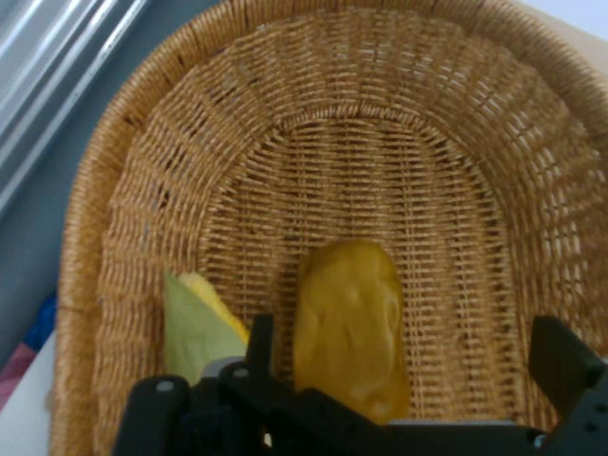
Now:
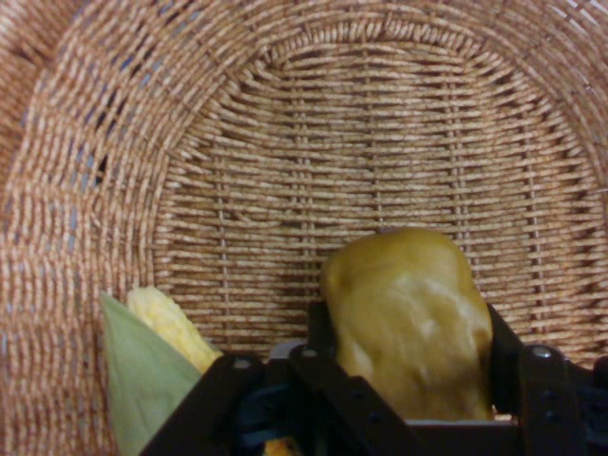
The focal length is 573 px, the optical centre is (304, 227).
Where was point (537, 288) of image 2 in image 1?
[460, 286]
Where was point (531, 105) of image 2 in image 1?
[458, 162]
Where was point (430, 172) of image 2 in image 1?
[389, 205]
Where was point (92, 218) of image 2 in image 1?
[158, 229]
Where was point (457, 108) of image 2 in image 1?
[407, 163]
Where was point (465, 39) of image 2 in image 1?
[414, 117]
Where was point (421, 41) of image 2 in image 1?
[384, 118]
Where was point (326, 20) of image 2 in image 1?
[320, 103]
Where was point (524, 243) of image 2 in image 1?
[452, 255]
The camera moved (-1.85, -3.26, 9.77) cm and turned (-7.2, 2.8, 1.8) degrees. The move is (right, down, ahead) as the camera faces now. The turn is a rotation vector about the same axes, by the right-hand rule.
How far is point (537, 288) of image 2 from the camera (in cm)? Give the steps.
Same point in image 1: (460, 286)
Lens distortion: small
Corrected for the turn = (460, 286) rotated by (7.2, -2.8, -1.8) degrees = (430, 209)
Disparity in x = 430 − 537 = -107 px
Pixels from centre = 430 − 304 = 126 px
Depth = (focal length × move right − pixels from centre × move ahead) / disparity = (573 × (-1.85) − 126 × 9.77) / (-107) = (-1060.05 − 1231.02) / (-107) = -2291.07 / (-107) = 21.4 cm
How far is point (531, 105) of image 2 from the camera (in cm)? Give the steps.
Same point in image 1: (458, 162)
Lens distortion: small
Corrected for the turn = (458, 162) rotated by (7.2, -2.8, -1.8) degrees = (428, 84)
Disparity in x = 428 − 531 = -103 px
Pixels from centre = 428 − 304 = 124 px
Depth = (focal length × move right − pixels from centre × move ahead) / disparity = (573 × (-1.85) − 124 × 9.77) / (-103) = (-1060.05 − 1211.48) / (-103) = -2271.53 / (-103) = 22.1 cm
